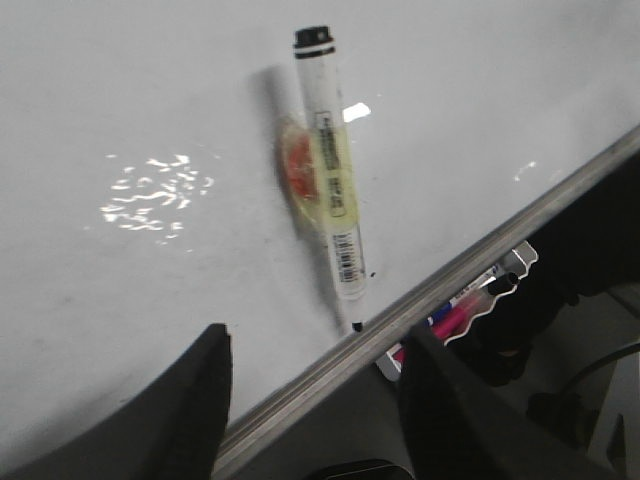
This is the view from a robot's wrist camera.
- In this image, is the marker located at (x=314, y=49) narrower than 3 centimetres? Yes or no?
- yes
- I want to know how far the marker located at (x=314, y=49) is from the camera. A rough figure will do.
- 18 centimetres
- Work out how long the marker located at (x=314, y=49) is. A rough figure will do.
- 14 centimetres
